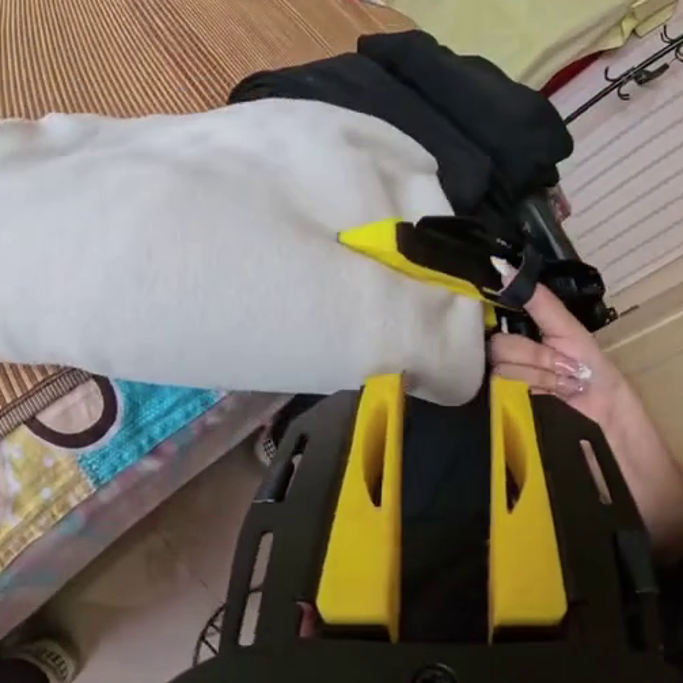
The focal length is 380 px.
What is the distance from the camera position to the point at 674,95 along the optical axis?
124.6 cm

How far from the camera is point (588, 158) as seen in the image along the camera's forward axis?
1657mm

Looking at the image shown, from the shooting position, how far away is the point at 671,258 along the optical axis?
1.552m

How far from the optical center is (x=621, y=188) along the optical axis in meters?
1.608

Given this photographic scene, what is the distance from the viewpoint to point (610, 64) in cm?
138.2

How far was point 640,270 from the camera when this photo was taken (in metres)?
1.686

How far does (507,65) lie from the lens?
1483 millimetres

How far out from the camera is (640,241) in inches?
64.40

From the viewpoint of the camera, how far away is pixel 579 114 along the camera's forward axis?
1516 mm
